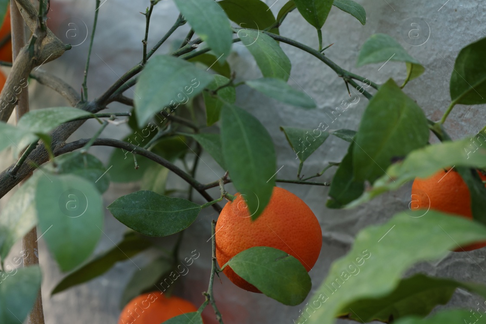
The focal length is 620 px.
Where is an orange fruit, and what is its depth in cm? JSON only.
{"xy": [268, 231], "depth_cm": 39.0}
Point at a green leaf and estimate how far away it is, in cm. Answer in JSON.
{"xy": [405, 300], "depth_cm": 33.6}
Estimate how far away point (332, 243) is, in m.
0.52
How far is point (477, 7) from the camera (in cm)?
45.8
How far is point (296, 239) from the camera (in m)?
0.39
